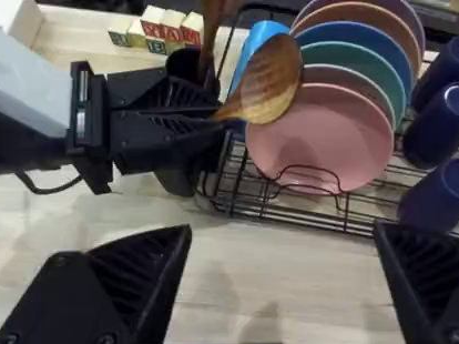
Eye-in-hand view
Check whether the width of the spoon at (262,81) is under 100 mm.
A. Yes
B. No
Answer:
A
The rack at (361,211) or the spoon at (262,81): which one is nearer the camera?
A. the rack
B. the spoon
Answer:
B
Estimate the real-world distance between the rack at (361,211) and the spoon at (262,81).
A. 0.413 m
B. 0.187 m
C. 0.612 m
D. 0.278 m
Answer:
D
